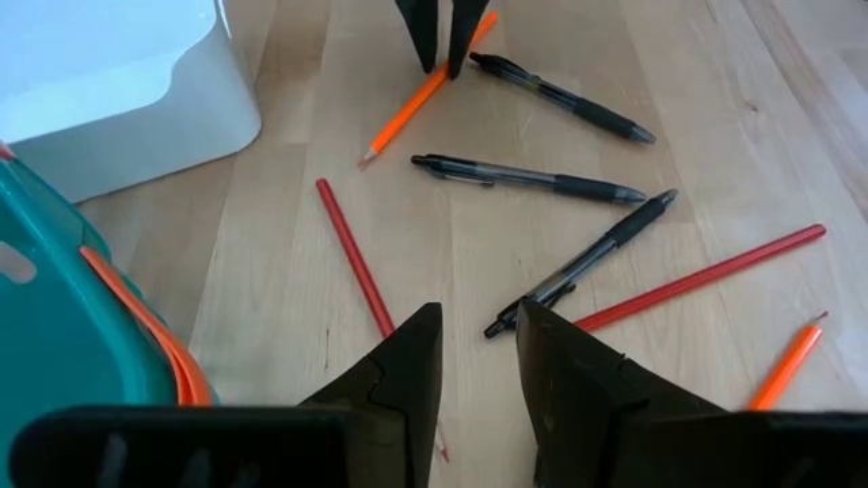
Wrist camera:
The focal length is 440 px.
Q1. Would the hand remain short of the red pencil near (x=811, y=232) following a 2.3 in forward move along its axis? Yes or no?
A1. yes

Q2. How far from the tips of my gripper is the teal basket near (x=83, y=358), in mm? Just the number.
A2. 231

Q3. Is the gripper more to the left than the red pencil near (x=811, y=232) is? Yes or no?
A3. yes

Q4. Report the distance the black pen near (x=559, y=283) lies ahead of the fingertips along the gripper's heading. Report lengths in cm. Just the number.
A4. 11.6

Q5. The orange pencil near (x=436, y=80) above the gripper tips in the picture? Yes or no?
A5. yes

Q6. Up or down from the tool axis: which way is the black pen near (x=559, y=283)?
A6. down

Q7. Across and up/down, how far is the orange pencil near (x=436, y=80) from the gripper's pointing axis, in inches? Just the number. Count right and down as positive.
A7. [-0.5, -2.4]

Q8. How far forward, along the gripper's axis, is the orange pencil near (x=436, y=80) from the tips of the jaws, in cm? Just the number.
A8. 23.8

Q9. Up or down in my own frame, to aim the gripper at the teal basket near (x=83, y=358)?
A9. down

